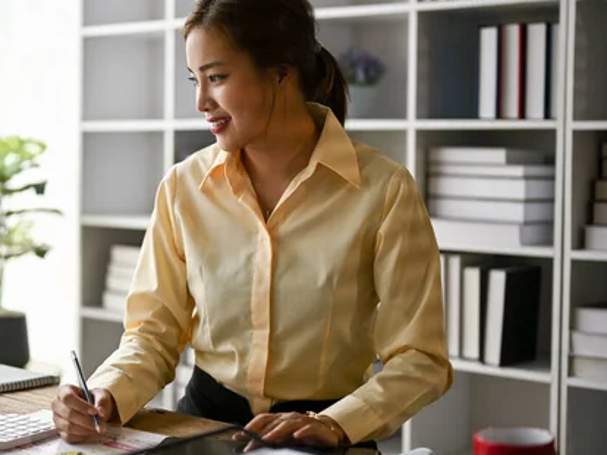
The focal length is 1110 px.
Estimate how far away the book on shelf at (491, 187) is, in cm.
314.6
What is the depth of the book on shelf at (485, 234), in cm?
313.9
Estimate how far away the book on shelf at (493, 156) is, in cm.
317.9
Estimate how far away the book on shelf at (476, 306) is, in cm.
319.5
